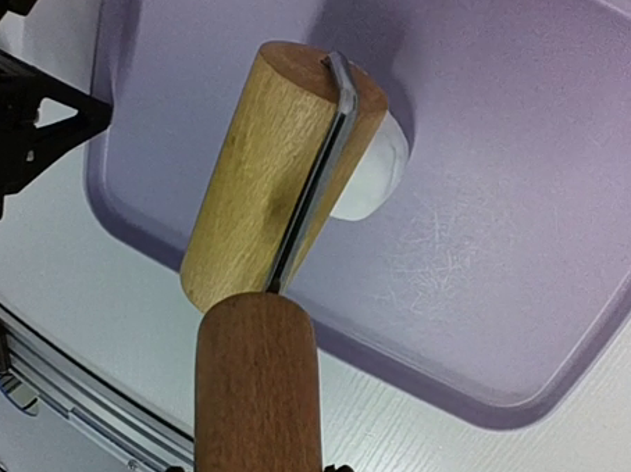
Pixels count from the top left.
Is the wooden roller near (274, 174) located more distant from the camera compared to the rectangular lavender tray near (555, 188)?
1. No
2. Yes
1
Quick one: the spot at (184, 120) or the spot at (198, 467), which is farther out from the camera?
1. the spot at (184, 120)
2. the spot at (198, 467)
1
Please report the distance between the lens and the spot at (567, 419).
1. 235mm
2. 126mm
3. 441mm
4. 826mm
1
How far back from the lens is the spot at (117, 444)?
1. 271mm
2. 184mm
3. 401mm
3
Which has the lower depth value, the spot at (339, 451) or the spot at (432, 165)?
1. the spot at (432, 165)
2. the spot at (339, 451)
1
